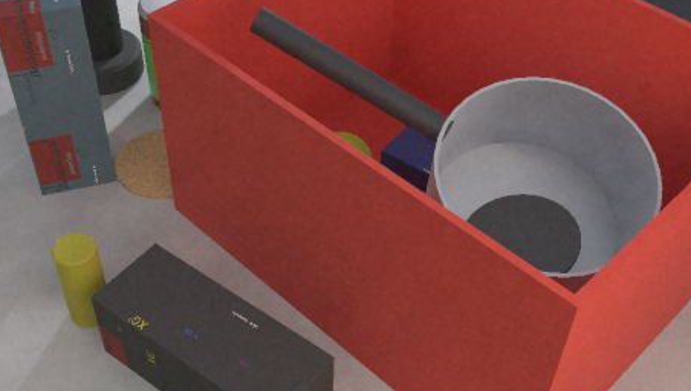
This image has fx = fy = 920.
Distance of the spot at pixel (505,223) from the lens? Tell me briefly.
29.7 inches from the camera.

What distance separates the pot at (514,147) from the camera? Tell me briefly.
31.7 inches, roughly.

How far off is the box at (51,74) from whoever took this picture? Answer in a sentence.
I'd estimate 31.0 inches.

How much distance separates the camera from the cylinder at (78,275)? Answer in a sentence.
I'd estimate 28.5 inches.

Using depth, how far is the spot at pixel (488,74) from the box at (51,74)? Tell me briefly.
Looks like 16.2 inches.

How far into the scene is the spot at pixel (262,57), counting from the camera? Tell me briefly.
33.0 inches from the camera.

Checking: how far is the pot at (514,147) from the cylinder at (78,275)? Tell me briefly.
Estimated: 15.0 inches.

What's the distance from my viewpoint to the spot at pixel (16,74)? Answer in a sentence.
The camera is 30.6 inches from the spot at pixel (16,74).

